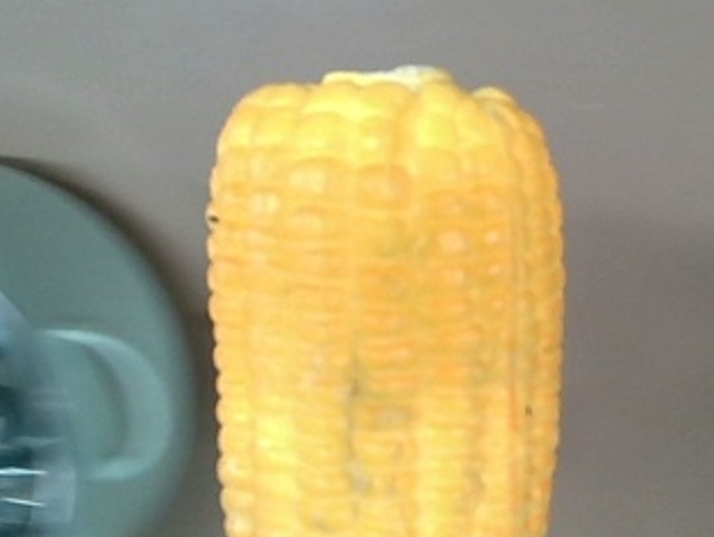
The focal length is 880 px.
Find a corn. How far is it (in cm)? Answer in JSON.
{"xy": [385, 276], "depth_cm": 10.9}
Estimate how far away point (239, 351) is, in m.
0.117
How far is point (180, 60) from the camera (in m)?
0.464
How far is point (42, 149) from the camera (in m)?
0.483
